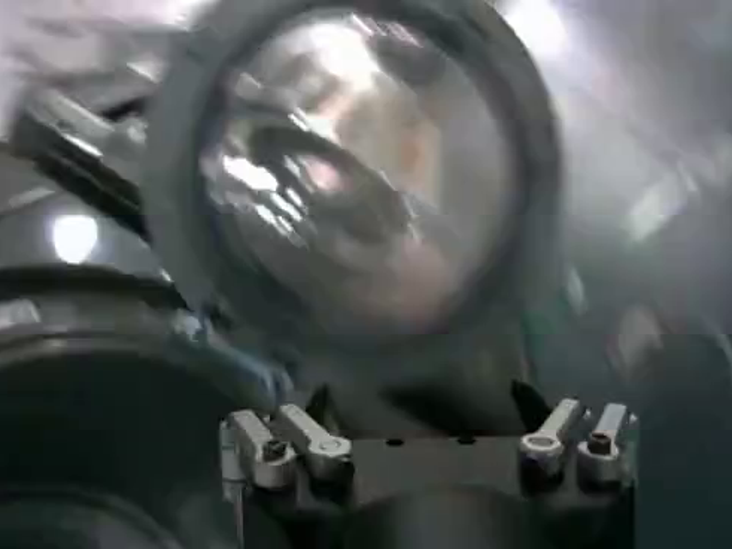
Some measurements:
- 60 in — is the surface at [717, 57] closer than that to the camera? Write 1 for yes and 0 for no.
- 1
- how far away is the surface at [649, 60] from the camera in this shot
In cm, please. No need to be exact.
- Close to 65 cm.
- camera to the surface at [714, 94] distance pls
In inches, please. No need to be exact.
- I'd say 25 in.
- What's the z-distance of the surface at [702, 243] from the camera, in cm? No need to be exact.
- Approximately 56 cm.
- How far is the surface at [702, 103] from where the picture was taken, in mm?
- Roughly 624 mm.
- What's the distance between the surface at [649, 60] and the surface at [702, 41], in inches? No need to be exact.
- Straight line: 3 in.
